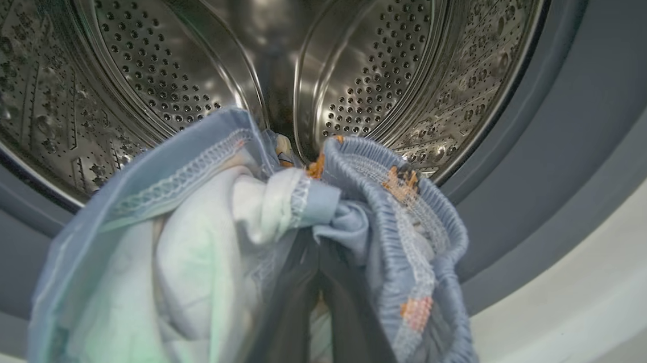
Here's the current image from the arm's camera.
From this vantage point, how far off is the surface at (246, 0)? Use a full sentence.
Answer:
Relative to the camera, the surface at (246, 0) sits at a depth of 36.3 cm.
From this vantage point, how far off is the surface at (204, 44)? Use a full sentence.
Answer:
Relative to the camera, the surface at (204, 44) sits at a depth of 40.3 cm.
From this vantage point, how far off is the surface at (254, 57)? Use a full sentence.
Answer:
Relative to the camera, the surface at (254, 57) sits at a depth of 40.6 cm.
